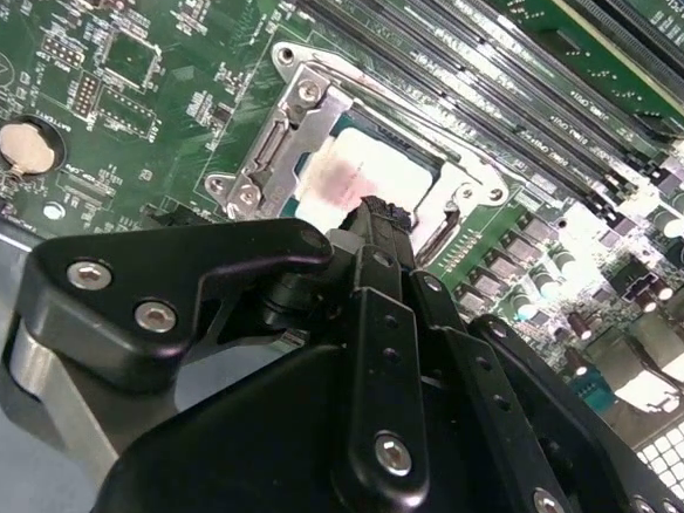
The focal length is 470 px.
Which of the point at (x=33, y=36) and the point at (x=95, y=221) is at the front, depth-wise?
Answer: point at (x=33, y=36)
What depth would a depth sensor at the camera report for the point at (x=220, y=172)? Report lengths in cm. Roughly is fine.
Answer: 18
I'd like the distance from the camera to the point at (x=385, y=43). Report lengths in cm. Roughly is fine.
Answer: 15
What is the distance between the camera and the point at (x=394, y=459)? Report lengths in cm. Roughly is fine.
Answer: 6
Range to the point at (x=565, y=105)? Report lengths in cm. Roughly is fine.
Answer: 16
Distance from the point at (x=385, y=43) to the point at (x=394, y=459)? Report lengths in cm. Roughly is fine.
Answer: 13
